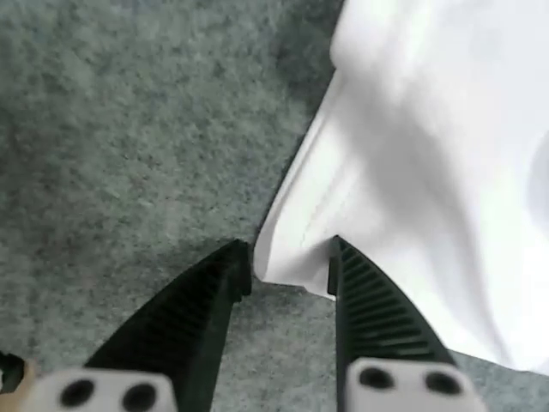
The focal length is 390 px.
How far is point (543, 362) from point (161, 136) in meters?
0.152

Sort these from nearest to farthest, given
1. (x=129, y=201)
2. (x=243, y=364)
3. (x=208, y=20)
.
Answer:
(x=208, y=20) < (x=129, y=201) < (x=243, y=364)

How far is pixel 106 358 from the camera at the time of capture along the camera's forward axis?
0.277ft

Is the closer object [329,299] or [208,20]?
[208,20]

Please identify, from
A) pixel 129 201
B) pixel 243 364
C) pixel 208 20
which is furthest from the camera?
pixel 243 364

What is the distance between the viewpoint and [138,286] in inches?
5.18

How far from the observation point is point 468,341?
0.139 metres

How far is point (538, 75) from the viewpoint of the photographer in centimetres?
9.7

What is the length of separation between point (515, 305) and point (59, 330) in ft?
0.516

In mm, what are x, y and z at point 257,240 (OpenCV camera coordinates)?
(-4, 13, 123)

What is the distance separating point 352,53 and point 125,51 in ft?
0.184

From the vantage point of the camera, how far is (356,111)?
10.3 cm

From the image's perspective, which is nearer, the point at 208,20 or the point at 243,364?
the point at 208,20

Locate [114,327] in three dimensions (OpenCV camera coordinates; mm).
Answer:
(-56, 46, 141)

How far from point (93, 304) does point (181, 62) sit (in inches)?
3.47

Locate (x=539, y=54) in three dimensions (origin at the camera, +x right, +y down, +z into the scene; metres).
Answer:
(0.066, -0.036, 0.095)

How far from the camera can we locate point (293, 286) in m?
0.132

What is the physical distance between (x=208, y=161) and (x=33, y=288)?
7.8cm

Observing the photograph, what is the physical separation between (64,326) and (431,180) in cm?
13.3

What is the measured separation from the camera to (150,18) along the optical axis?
9.6cm

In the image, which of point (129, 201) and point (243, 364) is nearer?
point (129, 201)

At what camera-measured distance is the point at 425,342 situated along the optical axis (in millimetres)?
86

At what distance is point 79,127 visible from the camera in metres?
0.107
